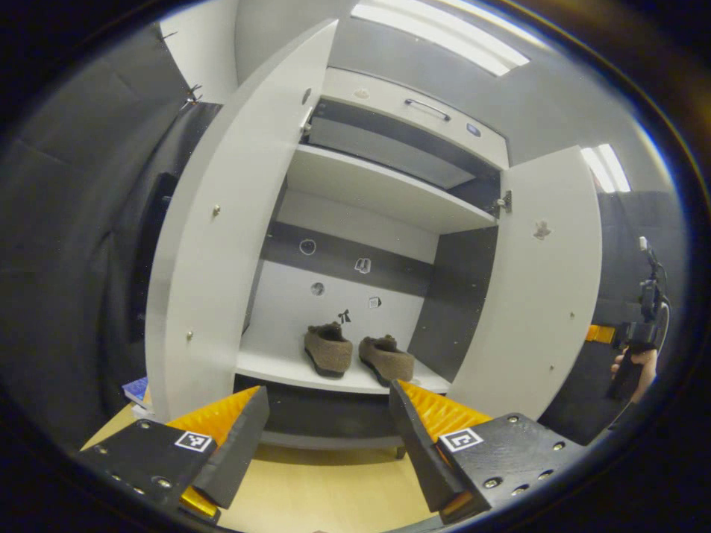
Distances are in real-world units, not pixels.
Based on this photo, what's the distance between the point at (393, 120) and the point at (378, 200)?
Around 9.7 in.
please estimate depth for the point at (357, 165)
Around 17.0 in.
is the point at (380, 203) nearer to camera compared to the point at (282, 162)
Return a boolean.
False
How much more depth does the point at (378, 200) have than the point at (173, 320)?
Around 19.7 in.
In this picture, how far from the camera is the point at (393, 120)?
Around 18.3 in.
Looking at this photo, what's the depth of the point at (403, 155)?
Around 24.3 in.
